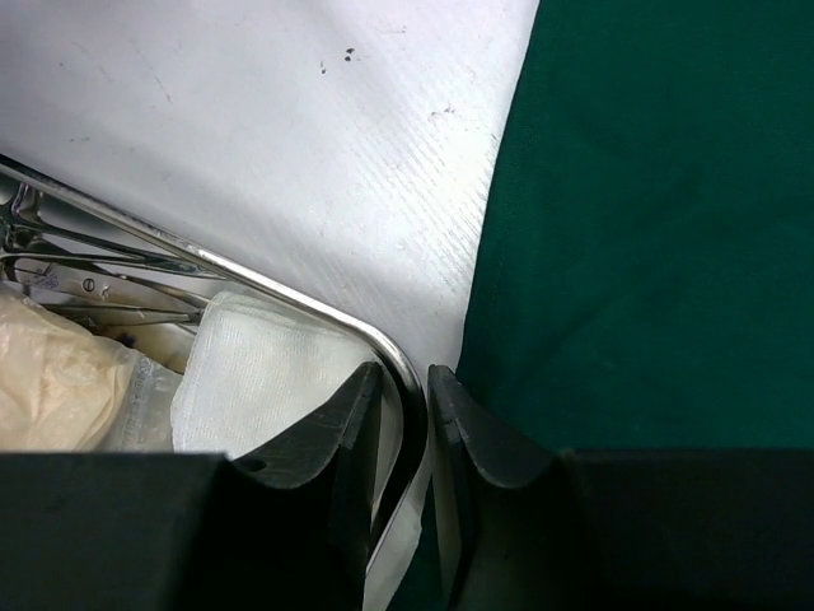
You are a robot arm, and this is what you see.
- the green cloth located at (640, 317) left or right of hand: right
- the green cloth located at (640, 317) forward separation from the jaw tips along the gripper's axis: 0.016 meters
